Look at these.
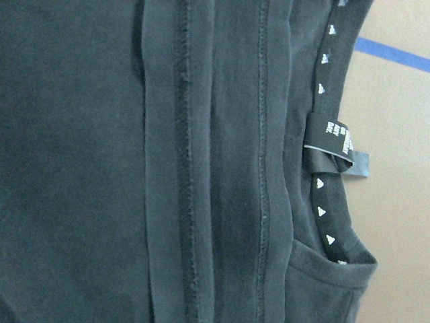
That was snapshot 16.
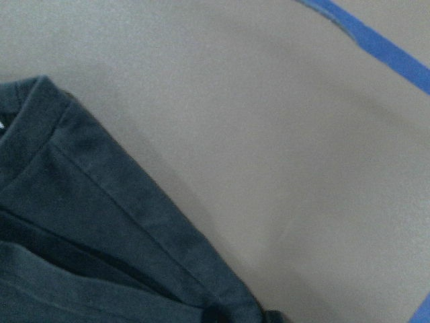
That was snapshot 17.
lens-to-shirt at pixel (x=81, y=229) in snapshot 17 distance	0.145 m
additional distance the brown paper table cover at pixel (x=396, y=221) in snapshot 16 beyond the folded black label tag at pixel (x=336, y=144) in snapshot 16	0.040 m
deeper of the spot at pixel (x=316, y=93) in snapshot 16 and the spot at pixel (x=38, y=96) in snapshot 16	The spot at pixel (x=316, y=93) in snapshot 16
